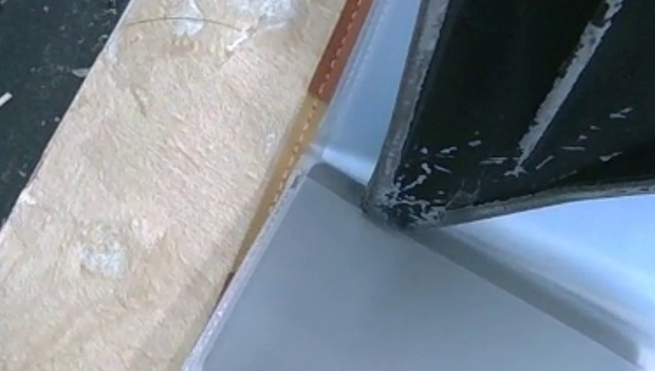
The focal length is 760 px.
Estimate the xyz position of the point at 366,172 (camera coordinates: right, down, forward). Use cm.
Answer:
(0.8, -0.2, 16.9)

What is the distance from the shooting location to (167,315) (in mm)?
170

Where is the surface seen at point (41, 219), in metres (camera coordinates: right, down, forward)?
(-0.065, 0.008, 0.166)

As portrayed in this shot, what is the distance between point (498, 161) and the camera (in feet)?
0.46

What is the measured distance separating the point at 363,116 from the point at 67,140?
0.07 m

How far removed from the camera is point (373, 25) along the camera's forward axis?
17.5 centimetres

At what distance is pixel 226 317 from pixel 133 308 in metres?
0.03

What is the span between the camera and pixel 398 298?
161 mm

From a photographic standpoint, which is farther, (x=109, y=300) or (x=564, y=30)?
(x=109, y=300)

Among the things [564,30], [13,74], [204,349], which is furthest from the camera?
[13,74]

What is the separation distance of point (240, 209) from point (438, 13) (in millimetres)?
75

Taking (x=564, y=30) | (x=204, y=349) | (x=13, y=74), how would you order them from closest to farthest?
(x=564, y=30)
(x=204, y=349)
(x=13, y=74)

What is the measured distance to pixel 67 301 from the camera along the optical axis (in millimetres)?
167

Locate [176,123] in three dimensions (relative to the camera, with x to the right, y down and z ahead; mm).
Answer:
(-34, -14, 171)

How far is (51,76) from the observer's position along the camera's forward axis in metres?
0.18

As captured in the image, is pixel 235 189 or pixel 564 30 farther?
pixel 235 189

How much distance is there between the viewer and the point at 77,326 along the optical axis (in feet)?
0.55

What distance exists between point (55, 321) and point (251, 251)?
4.8cm

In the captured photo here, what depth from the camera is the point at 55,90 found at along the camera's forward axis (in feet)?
0.60

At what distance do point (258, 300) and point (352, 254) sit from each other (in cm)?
2.2

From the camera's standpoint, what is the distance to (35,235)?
6.52 inches

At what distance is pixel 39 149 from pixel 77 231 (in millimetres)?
27
